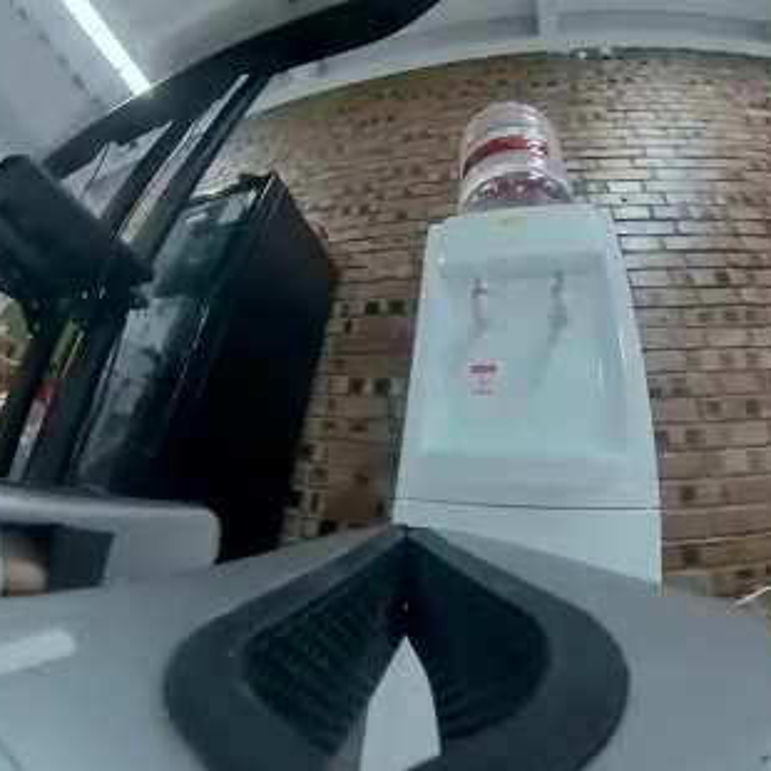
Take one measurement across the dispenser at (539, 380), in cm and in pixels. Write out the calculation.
Actual span ≈ 29.1 cm
Opposite edges: (412, 365), (647, 393)
Span in the image = √((647 - 412)² + (393 - 365)²) = 237 px
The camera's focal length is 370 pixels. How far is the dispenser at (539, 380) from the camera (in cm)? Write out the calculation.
Depth = focal length · actual span / span in the image = 370 · 29.1 / 237 = 45.4 cm
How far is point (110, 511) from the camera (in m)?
0.084
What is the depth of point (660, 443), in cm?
69.2
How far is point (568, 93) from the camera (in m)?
1.275
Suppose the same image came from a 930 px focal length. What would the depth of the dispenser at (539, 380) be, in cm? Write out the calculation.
Depth = focal length · actual span / span in the image = 930 · 29.1 / 237 = 114.2 cm
